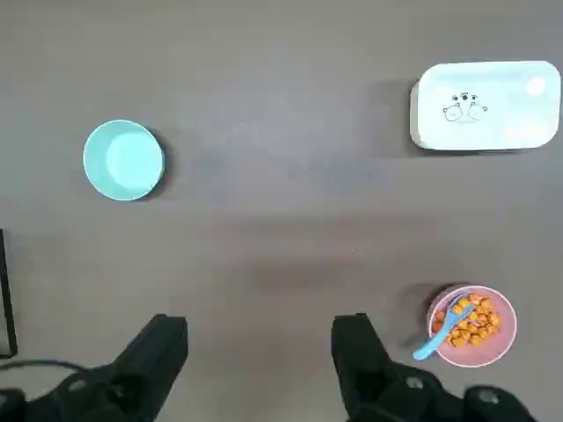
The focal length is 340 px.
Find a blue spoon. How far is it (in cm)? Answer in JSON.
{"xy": [444, 331], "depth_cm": 53.7}
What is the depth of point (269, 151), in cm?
54.7
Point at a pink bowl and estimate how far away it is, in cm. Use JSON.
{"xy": [473, 355], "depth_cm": 54.8}
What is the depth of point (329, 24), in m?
0.520
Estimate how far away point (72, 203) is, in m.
0.560
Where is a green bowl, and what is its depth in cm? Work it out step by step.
Location: (124, 159)
Endpoints: (83, 160), (164, 160)
Size in pixels = 164 - 83 = 81 px
True size ≈ 12.4 cm
Distance from the camera = focal length × true size / size in pixels = 340 × 12.4 / 81 = 52.0 cm
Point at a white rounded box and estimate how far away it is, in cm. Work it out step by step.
Location: (486, 105)
Endpoints: (484, 61), (486, 150)
Size in pixels = √((486 - 484)² + (150 - 61)²) = 89 px
True size ≈ 12.1 cm
Distance from the camera = focal length × true size / size in pixels = 340 × 12.1 / 89 = 46.2 cm
